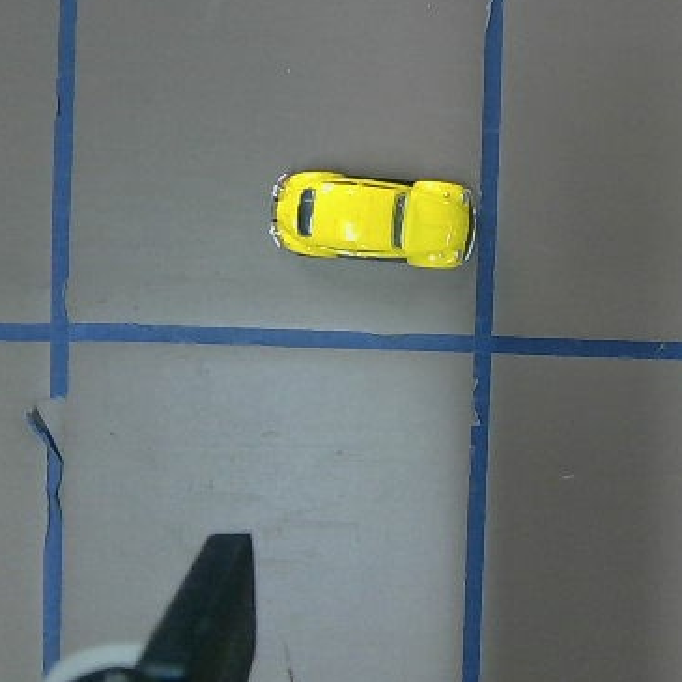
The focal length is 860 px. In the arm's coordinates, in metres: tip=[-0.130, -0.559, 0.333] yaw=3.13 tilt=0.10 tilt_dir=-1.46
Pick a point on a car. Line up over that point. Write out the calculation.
Car: pixel (329, 213)
Where the gripper would land: (474, 343)
Error right in the picture ≈ -0.078 m
Error up in the picture ≈ 0.073 m
Picture right, in the arm's axes = (cos(yaw), sin(yaw)) = (cos(3.13), sin(3.13)) = (-1.000, 0.012)
Picture up, in the arm's axes = (-sin(yaw), cos(yaw)) = (-0.012, -1.000)
Move = error right * picture right + error up * picture up = -0.078 * (-1.000, 0.012) + 0.073 * (-0.012, -1.000) = (0.077, -0.074) m
Target = tip + move = (-0.130, -0.559) + (0.077, -0.074) = (-0.053, -0.633) m
Distance to move = sqrt(0.077^2 + (-0.074)^2) = 0.107 m
Already lined up (within 0.02 m)? 0.107 >= 0.02, so no
